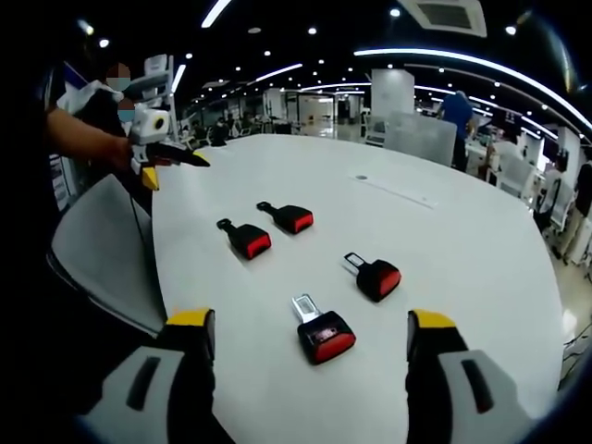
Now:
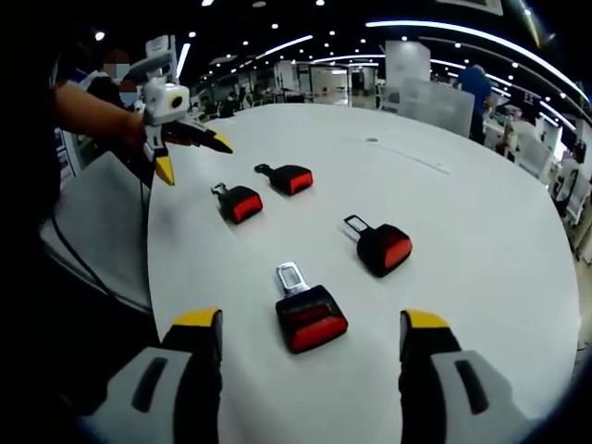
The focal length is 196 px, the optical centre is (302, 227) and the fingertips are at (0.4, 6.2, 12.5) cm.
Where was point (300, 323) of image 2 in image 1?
[318, 341]
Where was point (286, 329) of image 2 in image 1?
[306, 346]
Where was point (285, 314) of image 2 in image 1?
[306, 335]
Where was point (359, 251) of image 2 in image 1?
[358, 282]
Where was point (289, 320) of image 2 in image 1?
[309, 339]
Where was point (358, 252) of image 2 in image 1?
[357, 283]
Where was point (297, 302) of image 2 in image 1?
[315, 325]
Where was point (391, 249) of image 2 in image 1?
[385, 279]
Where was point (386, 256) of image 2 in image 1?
[381, 285]
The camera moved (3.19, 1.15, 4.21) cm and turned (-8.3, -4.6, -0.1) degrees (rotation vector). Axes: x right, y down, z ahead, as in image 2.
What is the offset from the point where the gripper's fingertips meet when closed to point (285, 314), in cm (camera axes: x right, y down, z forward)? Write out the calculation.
Match in image 1: (306, 335)
Lens distortion: large, but it mostly cancels out here
Corrected for the turn = (306, 335) rotated by (8.3, 4.6, 0.1) degrees = (321, 301)
Parallax in x = 321 − 285 = 36 px
Pixels from centre = 321 − 302 = 19 px
Depth = (focal length × move right − pixels from centre × move ahead) ÷ parallax = (196 × 3.19 − 19 × 4.21) ÷ 36 = (625.24 − 79.99) ÷ 36 = 545.25 ÷ 36 = 15.1 cm
Right of the camera ≈ -1.4 cm
Down from the camera ≈ 7.3 cm
Offset = (right, down, depth) − fingertips = (-1.4, 7.3, 15.1) − (0.4, 6.2, 12.5) = (-1.8, 1.1, 2.6) cm
If I closed now, would that point be between the fingertips? no
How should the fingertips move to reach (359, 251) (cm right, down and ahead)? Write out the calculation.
Match in image 1: (358, 282)
Lens distortion: too large to triangulate
Depth ≈ 20.4 cm
Right of the camera ≈ 6.1 cm
Down from the camera ≈ 2.6 cm
Offset = (right, down, depth) − fingertips = (6.1, 2.6, 20.4) − (0.4, 6.2, 12.5) = (5.7, -3.6, 7.9) cm
If I closed now, would that point be between the fingertips? no
